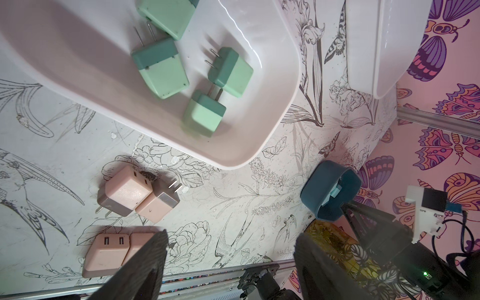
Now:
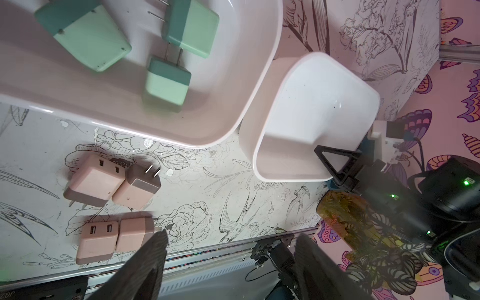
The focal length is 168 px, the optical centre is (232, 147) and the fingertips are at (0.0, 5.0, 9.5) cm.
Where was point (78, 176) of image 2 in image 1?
[115, 183]
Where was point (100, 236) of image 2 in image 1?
[113, 247]
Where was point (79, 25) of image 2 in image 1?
[160, 65]
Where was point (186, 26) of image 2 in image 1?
[231, 74]
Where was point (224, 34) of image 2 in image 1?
[251, 81]
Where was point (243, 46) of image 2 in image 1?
[265, 92]
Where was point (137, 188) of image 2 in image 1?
[160, 201]
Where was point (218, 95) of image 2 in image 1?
[239, 127]
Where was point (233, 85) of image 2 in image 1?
[254, 121]
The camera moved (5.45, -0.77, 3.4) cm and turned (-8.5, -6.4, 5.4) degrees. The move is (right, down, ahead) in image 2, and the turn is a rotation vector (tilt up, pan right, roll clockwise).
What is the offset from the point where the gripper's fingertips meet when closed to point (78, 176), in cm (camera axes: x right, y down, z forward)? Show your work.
Same point in image 1: (115, 183)
Lens distortion: small
With the camera's turn undone = (115, 183) rotated by (8.5, 6.4, -5.4) degrees = (146, 165)
Shift in x = 146 - 78 = 68 px
Pixels from centre = 146 - 232 = -86 px
Depth = (focal length * move right - pixels from centre * move ahead) / shift = (168 * 5.45 - (-86) * 3.4) / 68 = (915.6 - (-292.4)) / 68 = 1208 / 68 = 17.8 cm
Right of the camera ≈ -16.3 cm
Down from the camera ≈ 2.9 cm
Offset = (right, down, depth) - fingertips = (-16.3, 2.9, 17.8) - (0.0, 5.0, 9.5) = (-16.3, -2.1, 8.3) cm
Would the fingertips close on that exact spot? no
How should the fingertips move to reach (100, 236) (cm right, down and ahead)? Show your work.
Same point in image 1: (113, 247)
Lens distortion: small
With the camera's turn undone = (113, 247) rotated by (8.5, 6.4, -5.4) degrees = (154, 219)
Shift in x = 154 - 100 = 54 px
Pixels from centre = 154 - 232 = -78 px
Depth = (focal length * move right - pixels from centre * move ahead) / shift = (168 * 5.45 - (-78) * 3.4) / 54 = (915.6 - (-265.2)) / 54 = 1180.8 / 54 = 21.9 cm
Right of the camera ≈ -17.2 cm
Down from the camera ≈ 10.9 cm
Offset = (right, down, depth) - fingertips = (-17.2, 10.9, 21.9) - (0.0, 5.0, 9.5) = (-17.2, 5.9, 12.4) cm
Would the fingertips close on that exact spot? no
